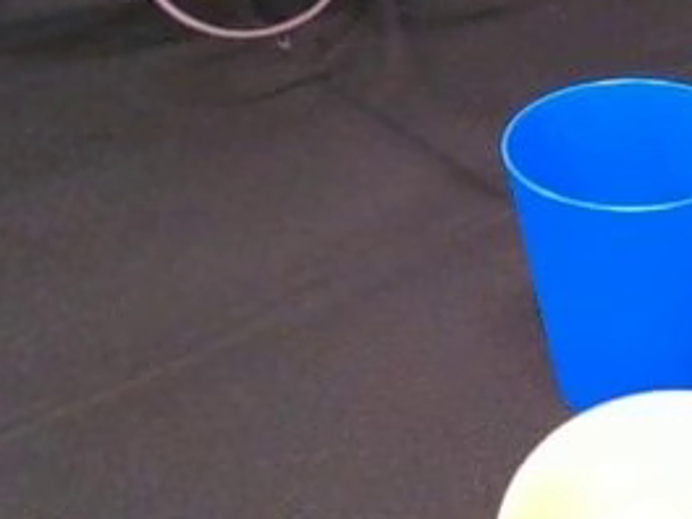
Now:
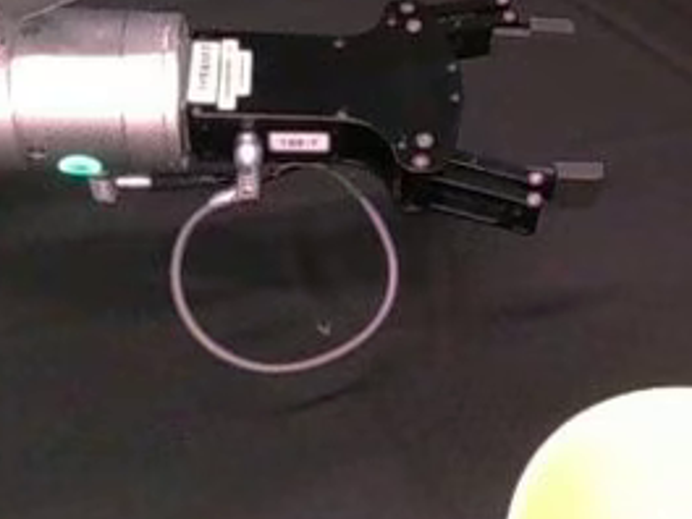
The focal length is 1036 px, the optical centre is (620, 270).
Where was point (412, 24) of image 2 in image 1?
out of view
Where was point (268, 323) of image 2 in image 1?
[231, 48]
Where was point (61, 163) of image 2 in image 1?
out of view
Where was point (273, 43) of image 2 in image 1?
out of view
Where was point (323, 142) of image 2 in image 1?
out of view
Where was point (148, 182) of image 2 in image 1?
out of view
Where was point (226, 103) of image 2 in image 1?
out of view
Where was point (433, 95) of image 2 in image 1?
out of view
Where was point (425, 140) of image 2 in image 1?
out of view
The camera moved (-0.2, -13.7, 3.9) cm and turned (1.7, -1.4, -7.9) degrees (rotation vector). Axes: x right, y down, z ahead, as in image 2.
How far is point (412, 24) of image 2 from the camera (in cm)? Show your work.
In image 1: out of view, so can't triangulate
Estimated depth ≈ 40.1 cm
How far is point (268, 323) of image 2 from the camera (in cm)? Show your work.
In image 1: (231, 48)
Lens distortion: small
Without the rotation = (231, 48) rotated by (-1.7, 1.4, 7.9) degrees = (293, 33)
Shift in y = 33 - 323 = -290 px
Pixels from centre = 33 - 270 = -237 px
Depth = (focal length * move down - pixels from centre * move ahead) / shift = (1036 * (-13.7) - (-237) * 3.9) / (-290) = (-14193.2 - (-924.3)) / (-290) = -13268.9 / (-290) = 45.8 cm
